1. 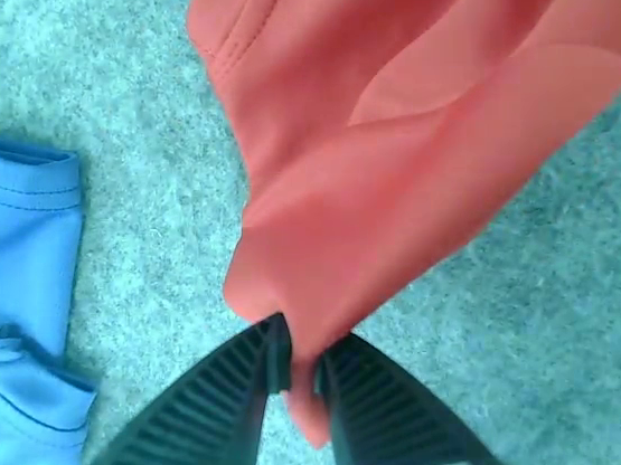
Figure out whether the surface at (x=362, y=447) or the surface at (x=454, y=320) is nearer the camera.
The surface at (x=362, y=447) sits closer.
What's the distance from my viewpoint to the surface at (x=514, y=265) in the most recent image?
18.7 centimeters, roughly.
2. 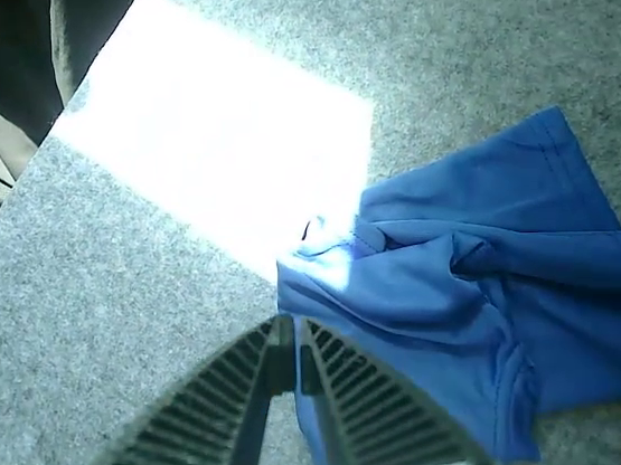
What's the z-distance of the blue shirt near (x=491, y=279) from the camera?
I'd say 27.3 centimeters.
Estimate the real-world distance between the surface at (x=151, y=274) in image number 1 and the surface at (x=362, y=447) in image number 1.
My estimate is 14.0 centimeters.
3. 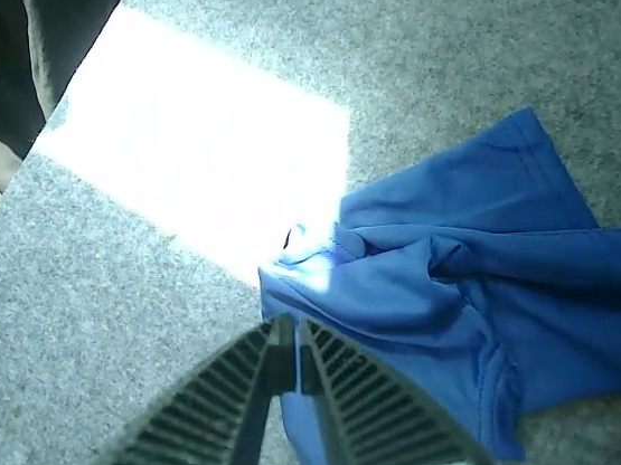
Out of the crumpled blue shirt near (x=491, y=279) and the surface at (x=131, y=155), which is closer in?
Going with the crumpled blue shirt near (x=491, y=279).
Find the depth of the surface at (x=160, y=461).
Roughly 8.2 centimeters from the viewpoint.
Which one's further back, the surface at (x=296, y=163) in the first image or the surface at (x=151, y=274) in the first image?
The surface at (x=151, y=274) in the first image is more distant.
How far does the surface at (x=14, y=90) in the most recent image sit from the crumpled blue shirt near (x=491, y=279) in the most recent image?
Roughly 50.3 centimeters in a straight line.
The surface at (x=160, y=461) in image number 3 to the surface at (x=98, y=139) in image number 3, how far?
They're about 32.3 centimeters apart.
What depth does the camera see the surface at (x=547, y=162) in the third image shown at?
28.9 centimeters or so.
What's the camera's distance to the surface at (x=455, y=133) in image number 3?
I'd estimate 31.0 centimeters.
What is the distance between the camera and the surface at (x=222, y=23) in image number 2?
35.7 centimeters, roughly.
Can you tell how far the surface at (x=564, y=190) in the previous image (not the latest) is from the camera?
28.5 centimeters, roughly.
